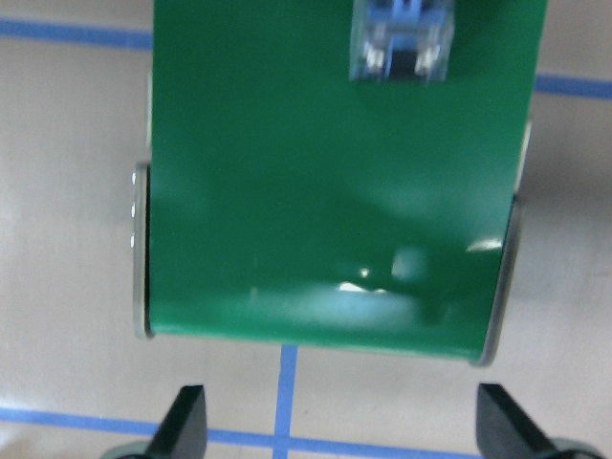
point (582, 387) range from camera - 28.0 centimeters
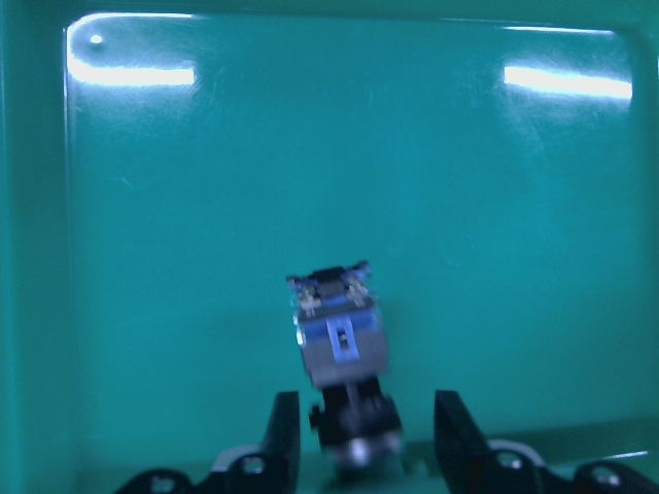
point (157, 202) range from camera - 20.7 centimeters
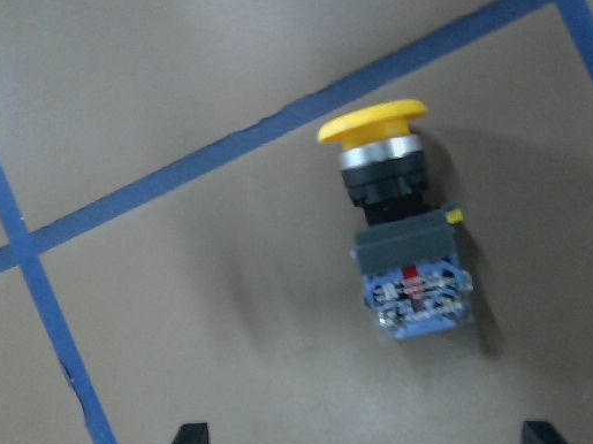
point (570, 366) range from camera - 19.2 centimeters
